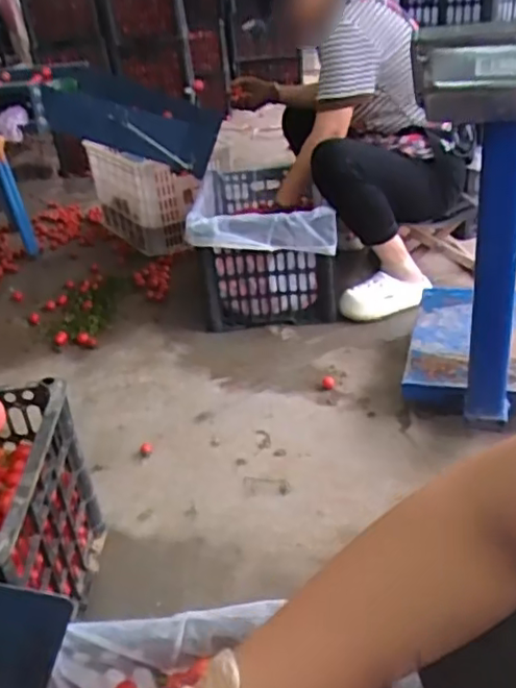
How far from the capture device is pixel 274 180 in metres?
1.83

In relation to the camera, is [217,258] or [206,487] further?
[217,258]

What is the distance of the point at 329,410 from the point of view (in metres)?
1.27

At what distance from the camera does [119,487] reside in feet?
3.73

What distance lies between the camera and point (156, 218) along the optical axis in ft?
6.79

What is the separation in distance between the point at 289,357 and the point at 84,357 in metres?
0.48

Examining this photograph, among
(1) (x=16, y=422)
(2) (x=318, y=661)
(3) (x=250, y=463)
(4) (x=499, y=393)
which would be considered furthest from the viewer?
(3) (x=250, y=463)

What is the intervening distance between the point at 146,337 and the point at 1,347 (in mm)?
410

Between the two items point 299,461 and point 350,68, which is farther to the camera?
point 350,68

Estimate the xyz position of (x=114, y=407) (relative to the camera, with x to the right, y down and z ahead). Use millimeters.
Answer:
(-295, 129, 1348)

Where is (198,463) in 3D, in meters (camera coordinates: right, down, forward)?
(-0.108, 0.216, 1.192)

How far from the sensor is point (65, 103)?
137.0cm

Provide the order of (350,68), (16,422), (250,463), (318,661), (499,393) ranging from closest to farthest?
(318,661)
(16,422)
(499,393)
(250,463)
(350,68)

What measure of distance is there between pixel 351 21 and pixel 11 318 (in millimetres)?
1152

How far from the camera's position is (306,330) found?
1.56 m

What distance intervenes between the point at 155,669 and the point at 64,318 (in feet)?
4.02

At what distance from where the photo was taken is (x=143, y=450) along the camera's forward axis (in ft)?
3.97

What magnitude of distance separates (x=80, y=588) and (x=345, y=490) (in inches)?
17.09

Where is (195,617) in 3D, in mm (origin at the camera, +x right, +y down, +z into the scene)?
(-53, 232, 559)

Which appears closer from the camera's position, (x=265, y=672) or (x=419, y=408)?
(x=265, y=672)

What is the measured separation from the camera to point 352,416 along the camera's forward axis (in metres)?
1.25

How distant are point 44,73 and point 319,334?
958mm

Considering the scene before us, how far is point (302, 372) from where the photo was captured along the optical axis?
139.7 centimetres
